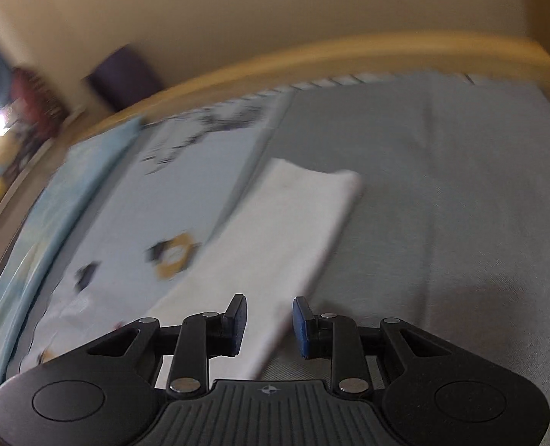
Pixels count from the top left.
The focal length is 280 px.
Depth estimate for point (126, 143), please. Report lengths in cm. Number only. 60.0
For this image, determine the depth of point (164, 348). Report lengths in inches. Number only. 3.3
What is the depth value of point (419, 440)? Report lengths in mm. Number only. 36
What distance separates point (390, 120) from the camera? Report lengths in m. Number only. 0.273
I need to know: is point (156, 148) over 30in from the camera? No
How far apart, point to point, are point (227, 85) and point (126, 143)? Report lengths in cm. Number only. 30.5
